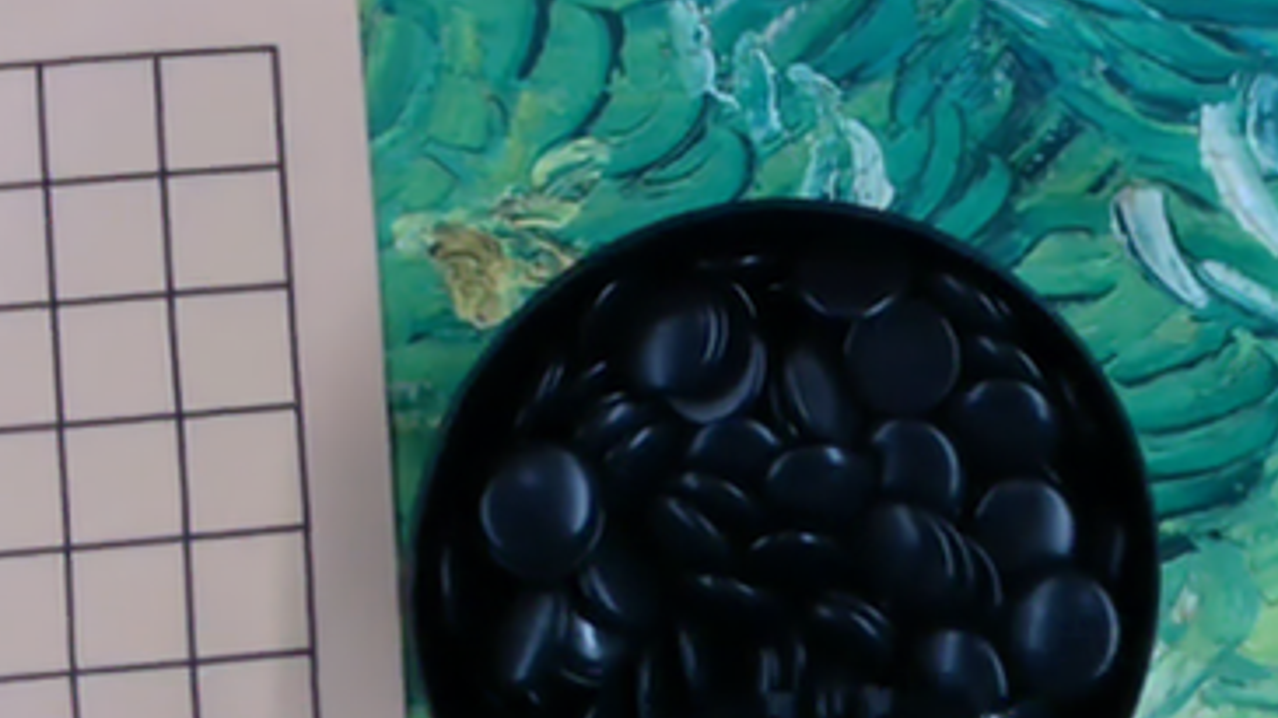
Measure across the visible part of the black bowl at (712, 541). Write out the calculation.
Physical size ≈ 12.8 cm
Opposite edges: (416, 529), (1141, 453)
Size in pixels = √((1141 - 416)² + (529 - 453)²) = 729 px
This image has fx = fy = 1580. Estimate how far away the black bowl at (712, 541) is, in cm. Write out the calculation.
Depth = focal length × physical size / size in pixels = 1580 × 12.8 / 729 = 27.7 cm
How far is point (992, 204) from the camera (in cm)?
32.6
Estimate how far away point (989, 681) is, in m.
0.282
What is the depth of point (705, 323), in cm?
28.5
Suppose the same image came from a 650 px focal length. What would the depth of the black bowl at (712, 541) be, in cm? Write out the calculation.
Depth = focal length × physical size / size in pixels = 650 × 12.8 / 729 = 11.4 cm
